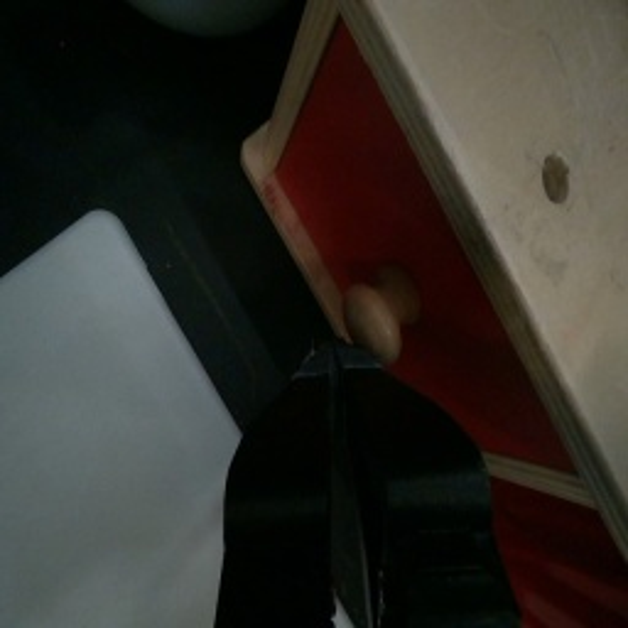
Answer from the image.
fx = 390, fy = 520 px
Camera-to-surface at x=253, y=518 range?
7.0 cm
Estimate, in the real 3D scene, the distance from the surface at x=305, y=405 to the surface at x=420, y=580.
4.0 cm
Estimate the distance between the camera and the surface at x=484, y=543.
7.0 cm
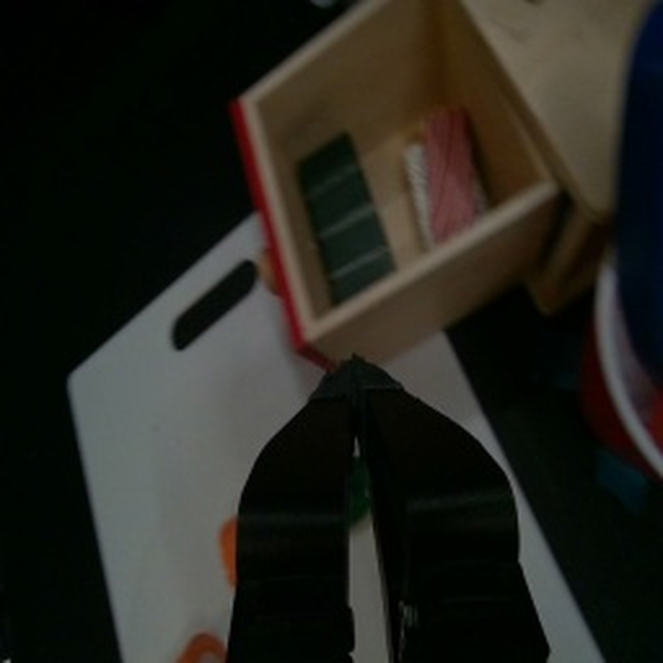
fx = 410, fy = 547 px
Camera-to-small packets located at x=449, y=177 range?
23.6 cm
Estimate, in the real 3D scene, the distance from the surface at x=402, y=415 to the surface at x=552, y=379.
17.8 cm
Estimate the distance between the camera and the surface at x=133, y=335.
33.9 cm
